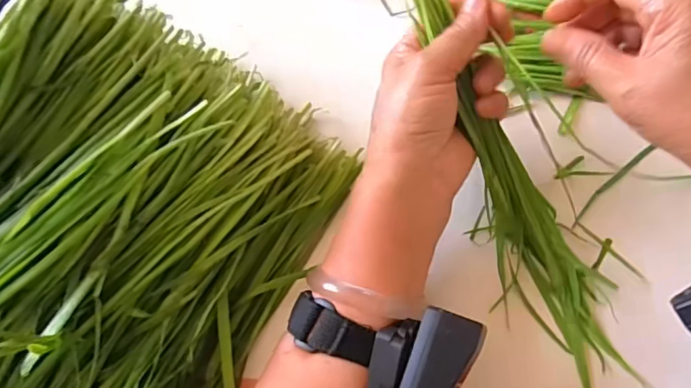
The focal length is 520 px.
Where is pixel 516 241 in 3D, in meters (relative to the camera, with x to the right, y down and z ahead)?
(0.114, 0.032, 0.330)

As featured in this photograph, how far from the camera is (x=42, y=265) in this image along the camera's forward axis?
11.10 inches

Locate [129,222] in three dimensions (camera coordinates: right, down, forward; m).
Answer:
(-0.112, 0.016, 0.292)

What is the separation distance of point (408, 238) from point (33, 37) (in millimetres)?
219

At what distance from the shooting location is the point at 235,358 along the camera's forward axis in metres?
0.329

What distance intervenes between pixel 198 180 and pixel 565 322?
24.2 centimetres

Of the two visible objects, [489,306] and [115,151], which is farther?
[489,306]

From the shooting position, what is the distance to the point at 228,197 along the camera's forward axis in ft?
1.052

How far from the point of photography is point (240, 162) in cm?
32.1

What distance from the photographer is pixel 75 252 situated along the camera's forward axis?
0.288 meters

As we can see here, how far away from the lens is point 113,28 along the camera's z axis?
0.311 m

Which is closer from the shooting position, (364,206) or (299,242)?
(364,206)

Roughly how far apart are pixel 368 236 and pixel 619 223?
0.661 ft

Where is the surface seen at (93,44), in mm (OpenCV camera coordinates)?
(-134, -79, 310)

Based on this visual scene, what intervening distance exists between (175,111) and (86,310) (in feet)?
0.379

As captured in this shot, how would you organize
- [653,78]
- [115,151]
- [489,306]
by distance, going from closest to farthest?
1. [653,78]
2. [115,151]
3. [489,306]

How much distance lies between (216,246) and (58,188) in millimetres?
83

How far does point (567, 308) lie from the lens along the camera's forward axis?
319 millimetres

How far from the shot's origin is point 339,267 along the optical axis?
0.280m

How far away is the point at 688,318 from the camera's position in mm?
243

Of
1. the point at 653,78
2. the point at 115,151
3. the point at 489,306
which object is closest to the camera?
the point at 653,78

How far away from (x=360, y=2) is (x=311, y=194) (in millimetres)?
174

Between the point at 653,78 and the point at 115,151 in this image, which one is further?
the point at 115,151
